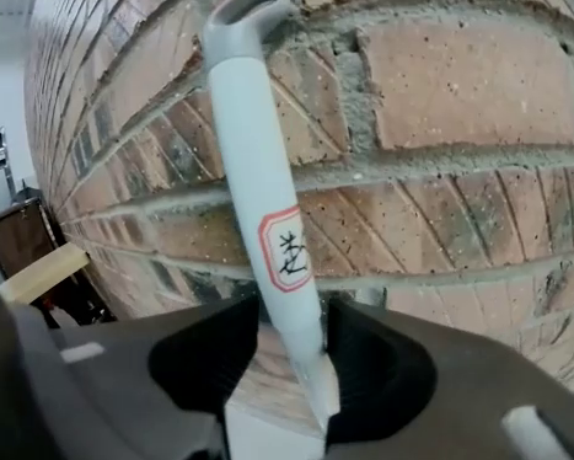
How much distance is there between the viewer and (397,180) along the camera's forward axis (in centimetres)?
6.4

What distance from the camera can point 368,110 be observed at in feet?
0.18

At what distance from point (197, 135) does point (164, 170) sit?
4.2 cm

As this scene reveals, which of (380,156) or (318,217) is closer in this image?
(380,156)

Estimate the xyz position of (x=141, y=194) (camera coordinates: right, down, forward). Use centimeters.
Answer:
(-12.3, -2.7, 13.3)

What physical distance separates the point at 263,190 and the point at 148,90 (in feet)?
0.37

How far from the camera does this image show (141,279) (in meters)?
0.23

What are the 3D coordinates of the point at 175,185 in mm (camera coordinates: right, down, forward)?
(-74, -28, 110)

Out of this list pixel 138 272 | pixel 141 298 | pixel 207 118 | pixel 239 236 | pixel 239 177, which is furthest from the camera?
pixel 141 298

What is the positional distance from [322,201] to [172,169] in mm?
96

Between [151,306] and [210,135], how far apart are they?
1.112 feet

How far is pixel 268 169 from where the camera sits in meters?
0.06

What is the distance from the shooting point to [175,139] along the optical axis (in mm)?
93

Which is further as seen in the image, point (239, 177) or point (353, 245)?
point (353, 245)

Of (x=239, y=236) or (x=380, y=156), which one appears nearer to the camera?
(x=380, y=156)

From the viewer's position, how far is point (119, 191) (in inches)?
5.84

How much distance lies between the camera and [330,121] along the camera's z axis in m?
0.06

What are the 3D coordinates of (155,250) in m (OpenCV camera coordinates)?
(-0.132, 0.023, 0.167)

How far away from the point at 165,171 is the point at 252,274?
91 mm

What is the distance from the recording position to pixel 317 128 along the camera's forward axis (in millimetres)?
65

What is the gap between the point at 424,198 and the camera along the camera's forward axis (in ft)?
0.21

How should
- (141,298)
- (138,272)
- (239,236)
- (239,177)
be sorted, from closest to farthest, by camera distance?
(239,177) → (239,236) → (138,272) → (141,298)

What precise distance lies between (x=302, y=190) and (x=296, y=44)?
6.3 centimetres
